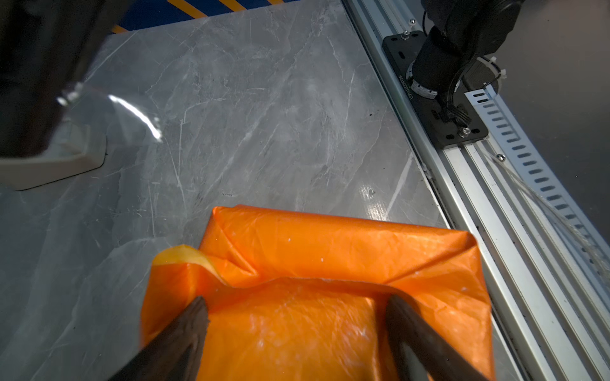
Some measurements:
Relative to the end effector, the wrapping paper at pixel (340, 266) falls on the right.
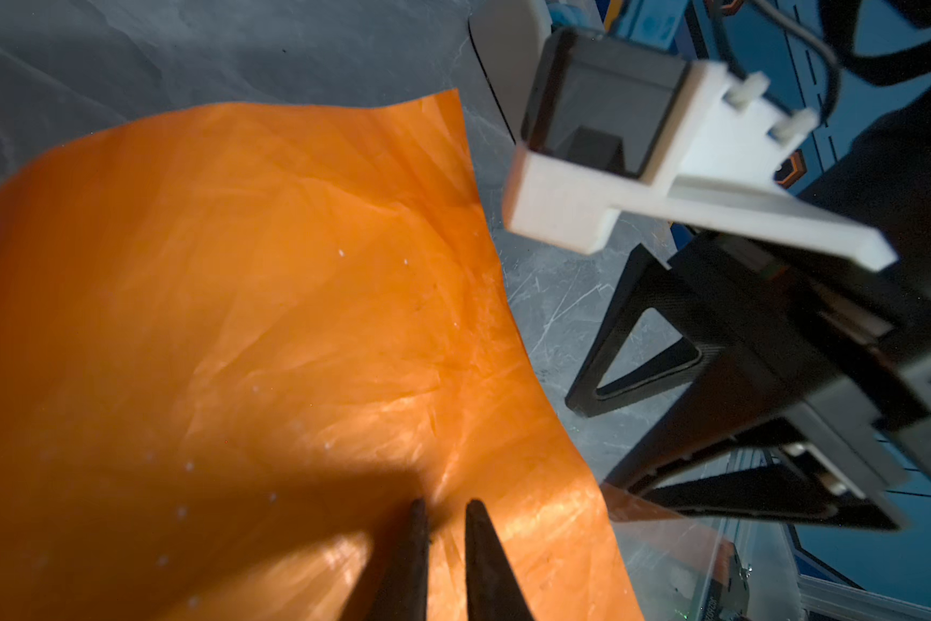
Relative to the end effector, the wrapping paper at pixel (236, 360) falls on the left.
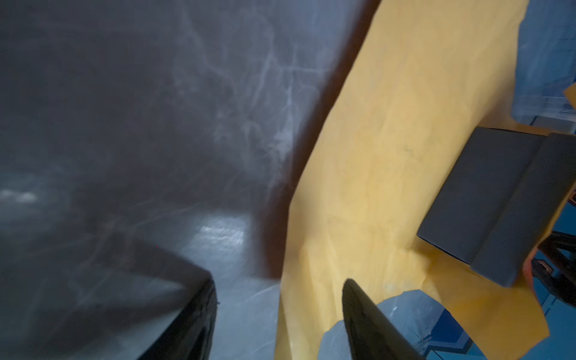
Relative to the end effector, the paper at pixel (430, 79) falls on the right.
